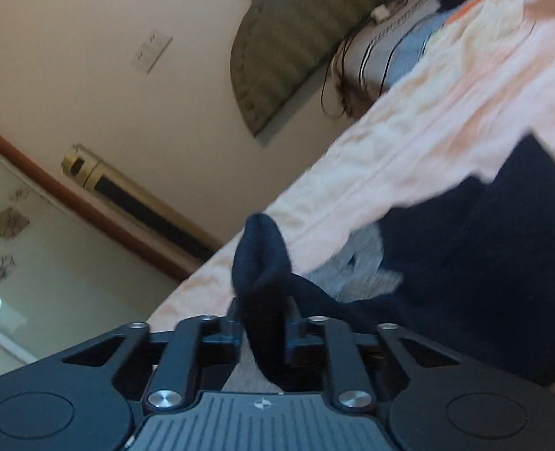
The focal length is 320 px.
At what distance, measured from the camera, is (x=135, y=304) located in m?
1.22

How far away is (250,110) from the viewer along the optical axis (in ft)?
3.63

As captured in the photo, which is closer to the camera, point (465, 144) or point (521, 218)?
point (521, 218)

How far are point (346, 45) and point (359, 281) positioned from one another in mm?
886

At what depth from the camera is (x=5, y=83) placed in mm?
983

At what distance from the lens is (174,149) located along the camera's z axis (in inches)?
46.70

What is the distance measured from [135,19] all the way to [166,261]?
1.07 metres

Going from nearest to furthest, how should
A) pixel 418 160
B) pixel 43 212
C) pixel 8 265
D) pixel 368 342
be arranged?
pixel 368 342
pixel 418 160
pixel 8 265
pixel 43 212

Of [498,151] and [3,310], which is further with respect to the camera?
[3,310]

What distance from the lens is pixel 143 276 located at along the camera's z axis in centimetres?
136.1

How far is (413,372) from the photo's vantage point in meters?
0.06

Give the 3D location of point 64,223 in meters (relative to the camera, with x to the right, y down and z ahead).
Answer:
(-0.931, -0.012, 1.195)

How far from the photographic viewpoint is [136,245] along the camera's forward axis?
1374mm

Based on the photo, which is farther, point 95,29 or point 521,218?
point 95,29

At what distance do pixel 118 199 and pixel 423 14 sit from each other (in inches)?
42.58

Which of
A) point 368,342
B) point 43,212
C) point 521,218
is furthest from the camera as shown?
point 43,212

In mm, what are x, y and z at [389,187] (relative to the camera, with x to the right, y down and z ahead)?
(109, -37, 300)

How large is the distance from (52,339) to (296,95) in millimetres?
1199

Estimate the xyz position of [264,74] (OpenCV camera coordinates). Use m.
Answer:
(-0.040, -0.527, 1.039)

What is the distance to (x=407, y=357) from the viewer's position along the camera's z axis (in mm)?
70

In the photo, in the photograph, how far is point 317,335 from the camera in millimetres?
94

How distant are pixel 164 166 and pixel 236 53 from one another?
0.52 metres

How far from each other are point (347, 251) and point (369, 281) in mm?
53
